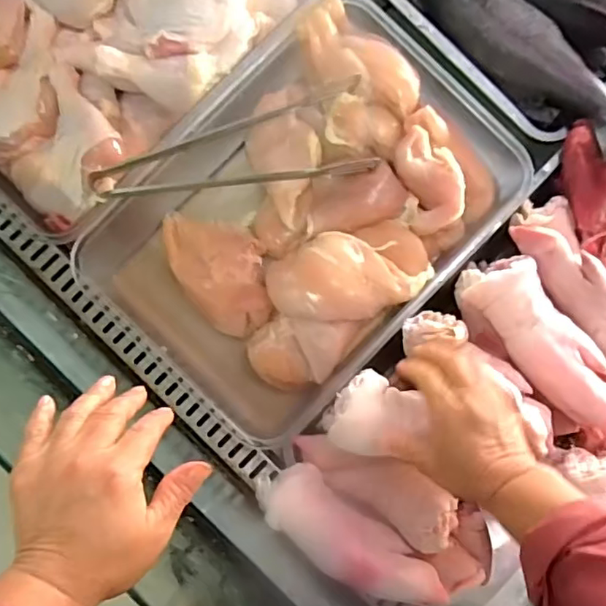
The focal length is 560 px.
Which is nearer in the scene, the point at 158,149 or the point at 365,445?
the point at 365,445

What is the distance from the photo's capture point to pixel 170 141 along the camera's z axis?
24.29 inches

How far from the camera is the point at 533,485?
39.4cm

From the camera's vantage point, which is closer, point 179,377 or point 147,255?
point 179,377

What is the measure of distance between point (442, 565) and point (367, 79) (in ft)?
1.622

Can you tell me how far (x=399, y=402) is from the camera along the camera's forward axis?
0.489 m

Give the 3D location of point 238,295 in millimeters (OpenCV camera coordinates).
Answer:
(-69, 0, 617)

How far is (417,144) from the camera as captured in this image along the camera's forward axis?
60.4 cm

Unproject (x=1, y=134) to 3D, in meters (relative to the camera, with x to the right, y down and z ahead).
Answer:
(-0.305, -0.160, 0.621)

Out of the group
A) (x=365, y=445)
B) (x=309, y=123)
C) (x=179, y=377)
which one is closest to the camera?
(x=365, y=445)

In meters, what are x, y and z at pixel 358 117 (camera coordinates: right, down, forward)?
(0.058, -0.181, 0.624)

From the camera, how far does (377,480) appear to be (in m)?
0.515

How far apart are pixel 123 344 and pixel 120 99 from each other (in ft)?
0.860

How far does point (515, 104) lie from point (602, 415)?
13.66 inches

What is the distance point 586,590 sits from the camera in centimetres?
32.2

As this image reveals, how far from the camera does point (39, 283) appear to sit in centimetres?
59.2

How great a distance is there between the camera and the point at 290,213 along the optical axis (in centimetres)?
62.2

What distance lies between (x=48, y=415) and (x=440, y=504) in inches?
13.16

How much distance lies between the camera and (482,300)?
1.765 ft

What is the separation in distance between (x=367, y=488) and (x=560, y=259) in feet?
0.939

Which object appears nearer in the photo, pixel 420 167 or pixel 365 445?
pixel 365 445

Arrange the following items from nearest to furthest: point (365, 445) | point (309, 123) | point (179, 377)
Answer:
1. point (365, 445)
2. point (179, 377)
3. point (309, 123)

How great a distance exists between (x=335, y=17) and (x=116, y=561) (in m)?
0.568
